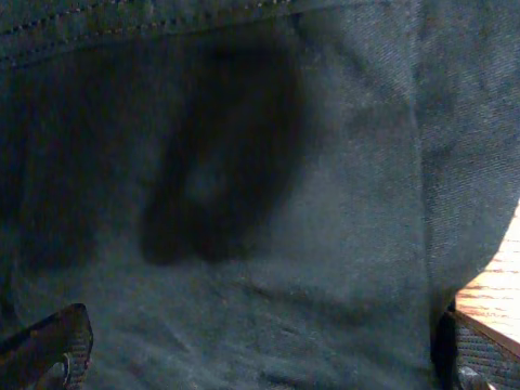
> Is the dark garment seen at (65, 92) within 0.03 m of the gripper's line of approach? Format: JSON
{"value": false}
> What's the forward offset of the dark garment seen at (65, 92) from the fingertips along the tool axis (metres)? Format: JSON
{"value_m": 0.043}
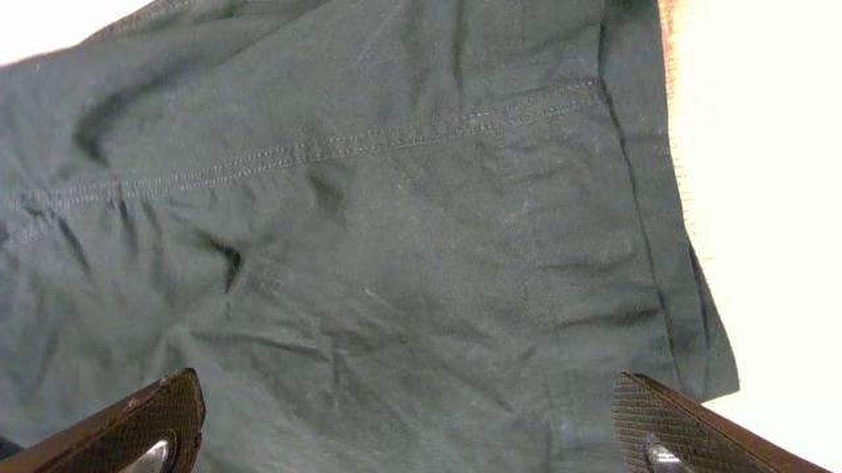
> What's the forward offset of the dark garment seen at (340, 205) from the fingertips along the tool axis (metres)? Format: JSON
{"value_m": 0.143}
